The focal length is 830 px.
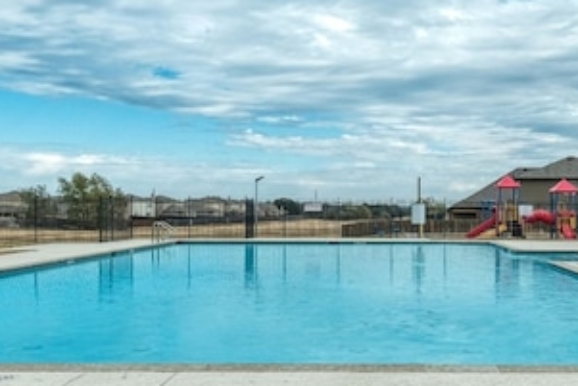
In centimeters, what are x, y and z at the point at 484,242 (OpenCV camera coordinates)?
(657, 165, 2819)

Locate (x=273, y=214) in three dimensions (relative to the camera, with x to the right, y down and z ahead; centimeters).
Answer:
(-116, 153, 6234)

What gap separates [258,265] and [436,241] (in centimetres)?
867

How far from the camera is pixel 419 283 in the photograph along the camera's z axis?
18.0 m

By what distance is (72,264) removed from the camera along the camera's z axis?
2088 cm

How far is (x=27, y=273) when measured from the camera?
60.3 ft

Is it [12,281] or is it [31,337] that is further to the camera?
[12,281]

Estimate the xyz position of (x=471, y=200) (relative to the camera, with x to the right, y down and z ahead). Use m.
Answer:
(11.16, 0.43, 51.20)

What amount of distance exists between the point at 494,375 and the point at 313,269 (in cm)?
1438

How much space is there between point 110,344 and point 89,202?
28126 mm

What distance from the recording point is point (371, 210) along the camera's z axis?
54.8 m

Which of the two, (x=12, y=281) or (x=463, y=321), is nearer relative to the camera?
(x=463, y=321)

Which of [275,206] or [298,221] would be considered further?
[275,206]

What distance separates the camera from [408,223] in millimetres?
38614

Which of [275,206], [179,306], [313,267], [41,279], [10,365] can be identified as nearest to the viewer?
[10,365]

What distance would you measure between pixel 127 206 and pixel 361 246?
35.6ft

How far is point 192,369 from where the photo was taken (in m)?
6.82

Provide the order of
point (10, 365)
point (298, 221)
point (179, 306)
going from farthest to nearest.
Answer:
point (298, 221), point (179, 306), point (10, 365)

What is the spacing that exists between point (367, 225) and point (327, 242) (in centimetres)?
754

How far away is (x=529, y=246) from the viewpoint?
969 inches

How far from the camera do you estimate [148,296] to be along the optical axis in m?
16.0

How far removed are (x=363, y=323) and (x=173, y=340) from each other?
3.02 meters

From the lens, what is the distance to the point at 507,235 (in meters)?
30.5
